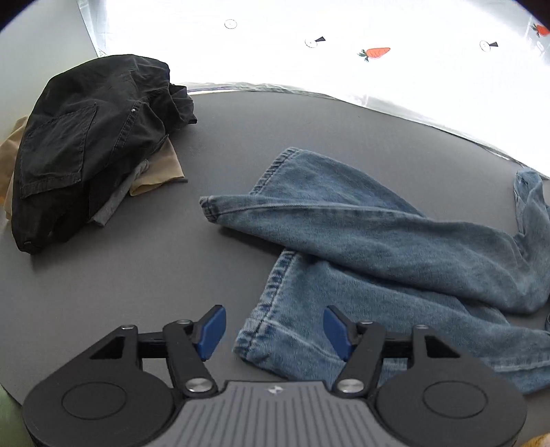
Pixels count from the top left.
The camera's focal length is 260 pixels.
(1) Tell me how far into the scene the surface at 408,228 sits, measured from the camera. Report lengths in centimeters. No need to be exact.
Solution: 28cm.
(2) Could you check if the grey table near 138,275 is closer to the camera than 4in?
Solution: No.
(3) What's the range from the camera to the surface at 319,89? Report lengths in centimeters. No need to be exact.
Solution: 53cm.
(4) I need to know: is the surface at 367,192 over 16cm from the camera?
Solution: Yes.
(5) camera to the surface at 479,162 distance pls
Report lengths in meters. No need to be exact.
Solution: 0.46m.
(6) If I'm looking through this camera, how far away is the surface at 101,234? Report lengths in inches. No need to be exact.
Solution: 12in.
